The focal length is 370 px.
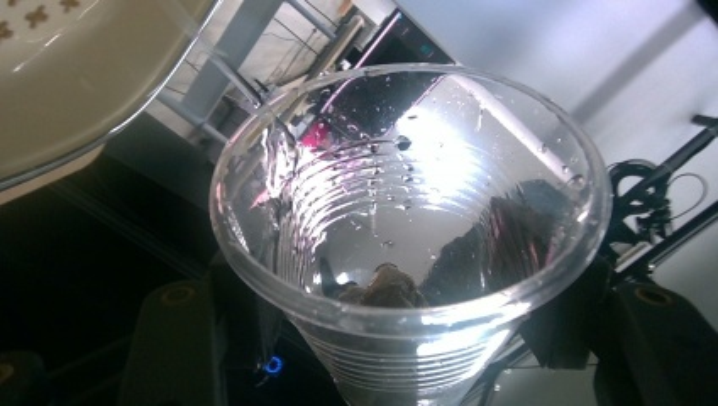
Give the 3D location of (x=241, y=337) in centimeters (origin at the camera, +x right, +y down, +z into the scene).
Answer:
(-2.4, 2.8, 7.7)

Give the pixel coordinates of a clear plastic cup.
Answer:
(407,235)

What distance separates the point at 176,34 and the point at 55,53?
37 mm

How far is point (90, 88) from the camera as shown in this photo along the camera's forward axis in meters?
0.124

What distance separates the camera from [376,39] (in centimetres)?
178.4

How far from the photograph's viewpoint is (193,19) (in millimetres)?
133

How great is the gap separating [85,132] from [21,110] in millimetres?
16

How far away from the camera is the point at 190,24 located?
13.4 cm

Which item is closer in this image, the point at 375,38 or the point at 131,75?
the point at 131,75

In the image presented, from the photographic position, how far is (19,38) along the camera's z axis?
105 millimetres

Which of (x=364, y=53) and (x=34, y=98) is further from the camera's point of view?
(x=364, y=53)

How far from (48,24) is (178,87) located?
205.3 centimetres

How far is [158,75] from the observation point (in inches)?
5.33

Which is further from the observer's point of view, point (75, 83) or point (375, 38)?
point (375, 38)

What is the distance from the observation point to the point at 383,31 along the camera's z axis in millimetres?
1760

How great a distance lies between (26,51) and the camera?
0.360ft

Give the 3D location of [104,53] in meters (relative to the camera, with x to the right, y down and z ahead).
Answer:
(-0.087, -0.051, 0.125)
